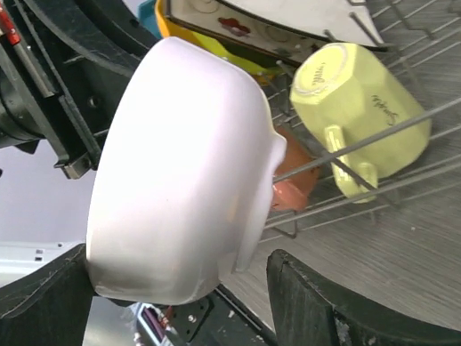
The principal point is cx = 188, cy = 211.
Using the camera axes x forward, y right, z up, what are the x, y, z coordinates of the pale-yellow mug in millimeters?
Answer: (293, 125, 84)
